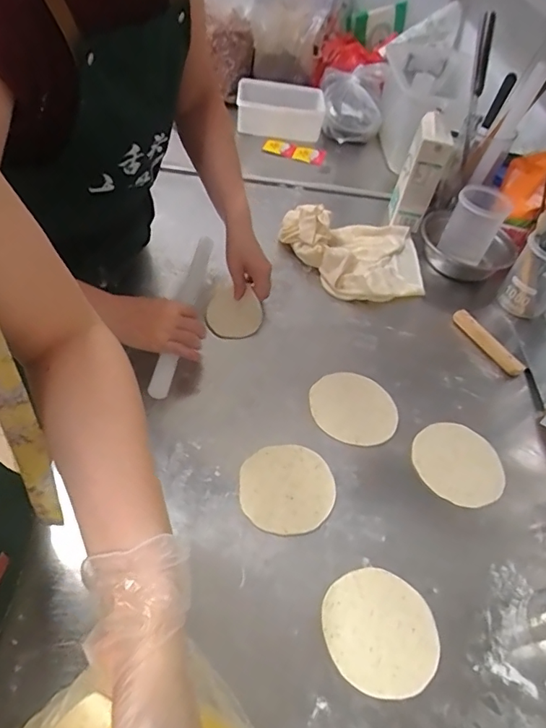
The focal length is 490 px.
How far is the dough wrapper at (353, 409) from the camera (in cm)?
72.2
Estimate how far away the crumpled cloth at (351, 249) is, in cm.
93.5
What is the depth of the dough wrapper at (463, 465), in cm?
69.2
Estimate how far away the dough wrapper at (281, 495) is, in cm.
63.1
